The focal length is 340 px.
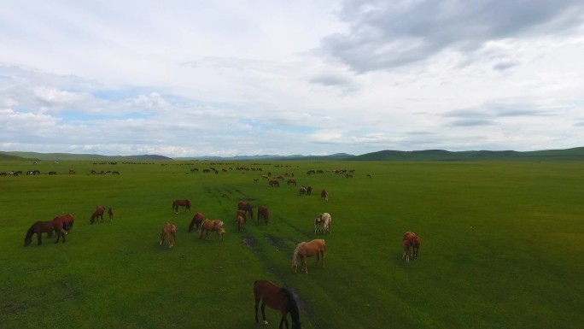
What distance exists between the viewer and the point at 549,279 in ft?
51.3

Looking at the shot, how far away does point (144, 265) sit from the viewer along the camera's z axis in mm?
17469

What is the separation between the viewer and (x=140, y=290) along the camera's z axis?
14.5 metres

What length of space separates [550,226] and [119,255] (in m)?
29.4

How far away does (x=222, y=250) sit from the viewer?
780 inches

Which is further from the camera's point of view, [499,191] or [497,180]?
[497,180]

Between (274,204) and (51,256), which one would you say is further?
(274,204)

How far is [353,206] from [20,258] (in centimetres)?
2610

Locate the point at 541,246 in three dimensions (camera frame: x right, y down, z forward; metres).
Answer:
(15.12, 4.96, 20.31)

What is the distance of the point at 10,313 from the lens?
503 inches

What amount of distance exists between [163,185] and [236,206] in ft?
73.5

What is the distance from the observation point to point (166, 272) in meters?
16.6

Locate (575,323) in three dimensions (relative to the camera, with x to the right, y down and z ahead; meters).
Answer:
(10.15, 5.69, 12.02)

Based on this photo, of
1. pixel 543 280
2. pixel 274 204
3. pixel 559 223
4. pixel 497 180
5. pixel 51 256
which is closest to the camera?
pixel 543 280

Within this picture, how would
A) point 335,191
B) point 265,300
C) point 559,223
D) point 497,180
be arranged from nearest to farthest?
point 265,300 < point 559,223 < point 335,191 < point 497,180

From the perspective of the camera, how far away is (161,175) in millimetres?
70438

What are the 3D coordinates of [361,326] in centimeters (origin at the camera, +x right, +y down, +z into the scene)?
(244, 566, 1176)

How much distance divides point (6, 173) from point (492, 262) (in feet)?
290

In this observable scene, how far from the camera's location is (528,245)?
20594mm

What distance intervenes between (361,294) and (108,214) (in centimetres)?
2547

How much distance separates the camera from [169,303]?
13422 mm

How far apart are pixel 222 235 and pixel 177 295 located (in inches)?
324

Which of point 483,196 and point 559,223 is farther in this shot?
point 483,196
